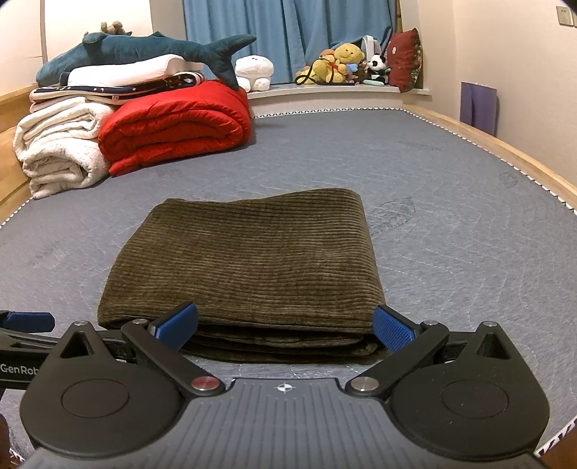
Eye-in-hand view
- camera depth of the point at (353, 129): 37.8 in
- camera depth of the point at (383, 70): 50.5 in
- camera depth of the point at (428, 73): 45.0 in
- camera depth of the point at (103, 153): 34.5 in
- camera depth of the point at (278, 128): 42.3 in
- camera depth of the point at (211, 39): 61.2 in
